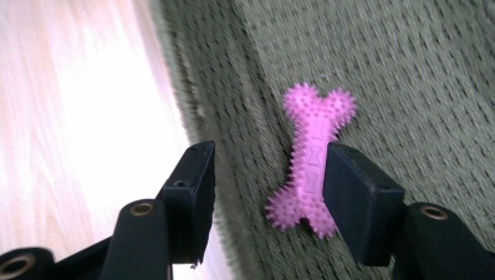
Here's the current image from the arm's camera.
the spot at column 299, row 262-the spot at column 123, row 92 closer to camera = The spot at column 299, row 262.
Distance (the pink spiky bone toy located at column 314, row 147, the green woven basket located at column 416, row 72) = 12.4 centimetres.
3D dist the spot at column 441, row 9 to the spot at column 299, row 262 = 26.0 centimetres.
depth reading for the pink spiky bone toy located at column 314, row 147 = 20.8 centimetres.
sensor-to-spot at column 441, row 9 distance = 24.9 centimetres.
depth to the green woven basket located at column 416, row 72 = 24.2 centimetres.
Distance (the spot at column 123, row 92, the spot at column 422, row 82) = 27.7 centimetres.
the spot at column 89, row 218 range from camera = 24.4 centimetres.
